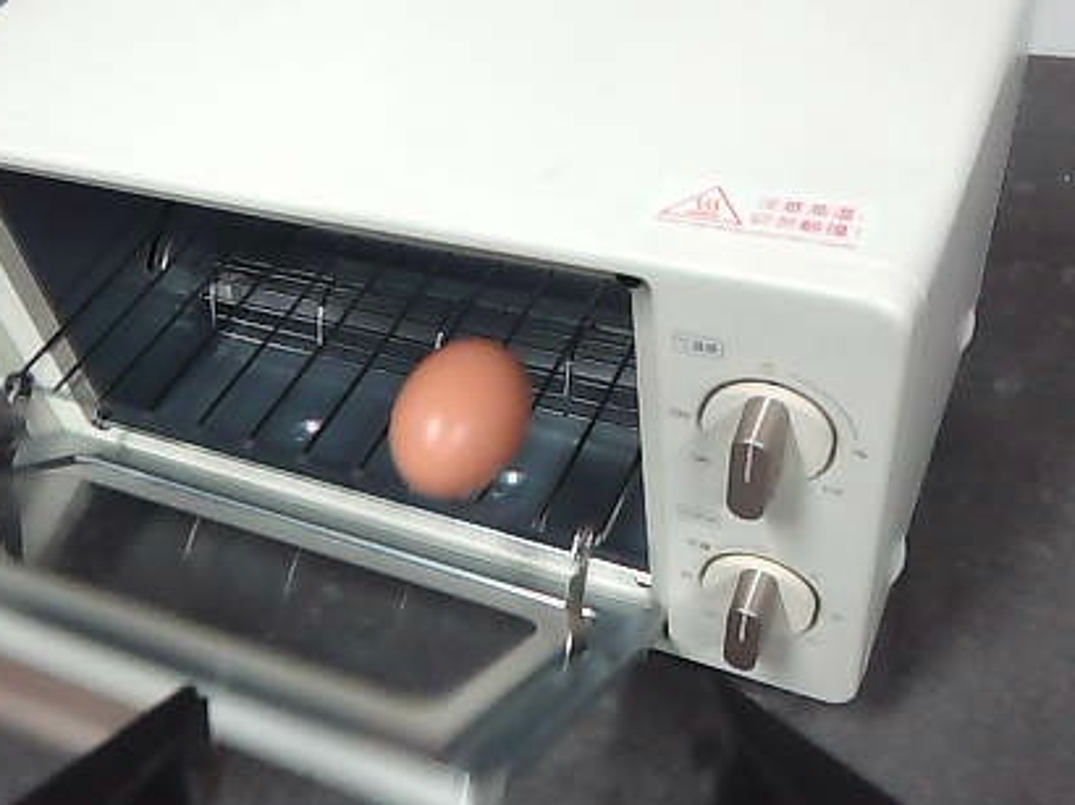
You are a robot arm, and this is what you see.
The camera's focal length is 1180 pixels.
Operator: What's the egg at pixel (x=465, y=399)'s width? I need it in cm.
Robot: The width of the egg at pixel (x=465, y=399) is 5.8 cm.
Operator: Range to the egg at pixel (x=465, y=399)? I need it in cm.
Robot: The camera sees the egg at pixel (x=465, y=399) at a depth of 40.3 cm.
